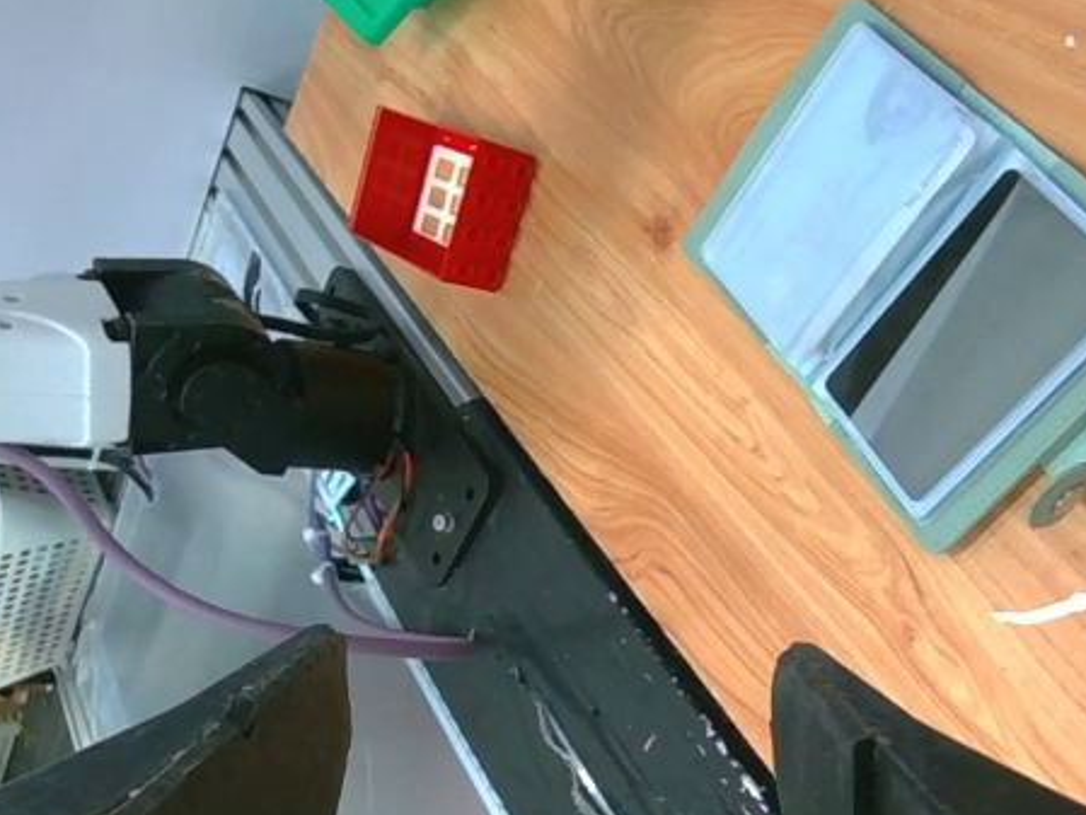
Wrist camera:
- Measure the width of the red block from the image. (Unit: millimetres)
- 61 mm
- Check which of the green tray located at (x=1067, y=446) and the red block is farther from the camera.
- the red block
